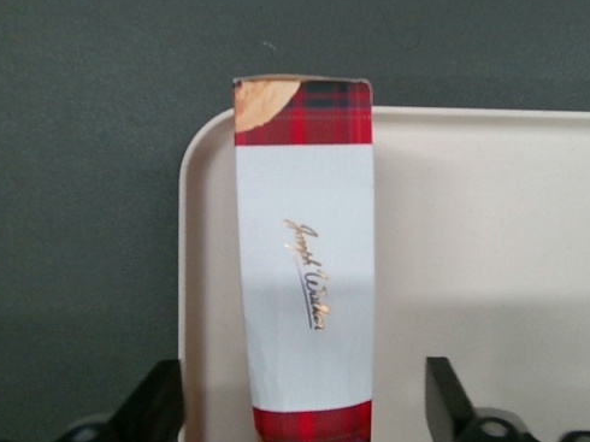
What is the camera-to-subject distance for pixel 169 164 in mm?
213

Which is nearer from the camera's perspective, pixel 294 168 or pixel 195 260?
pixel 294 168

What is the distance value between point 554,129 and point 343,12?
112 mm

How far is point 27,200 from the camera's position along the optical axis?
0.700ft

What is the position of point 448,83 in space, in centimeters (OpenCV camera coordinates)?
(7.2, -6.4, 21.2)

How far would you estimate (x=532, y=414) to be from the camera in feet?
0.68

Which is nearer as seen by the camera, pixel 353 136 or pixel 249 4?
pixel 353 136

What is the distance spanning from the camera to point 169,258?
8.37 inches

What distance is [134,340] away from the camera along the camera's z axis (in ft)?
0.69

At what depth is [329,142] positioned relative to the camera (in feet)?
0.43

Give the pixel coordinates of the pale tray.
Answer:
[548,257]

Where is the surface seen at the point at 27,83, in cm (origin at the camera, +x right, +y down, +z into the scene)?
(-11.7, -6.0, 21.4)

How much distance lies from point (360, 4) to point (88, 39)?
0.405 ft

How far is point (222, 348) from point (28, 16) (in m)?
0.17

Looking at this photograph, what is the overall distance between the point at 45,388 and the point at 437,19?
242mm

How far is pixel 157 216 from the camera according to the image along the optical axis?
21.3 cm

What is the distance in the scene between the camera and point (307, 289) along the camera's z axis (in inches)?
5.27

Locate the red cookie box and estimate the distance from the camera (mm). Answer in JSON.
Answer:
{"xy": [304, 280], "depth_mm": 134}
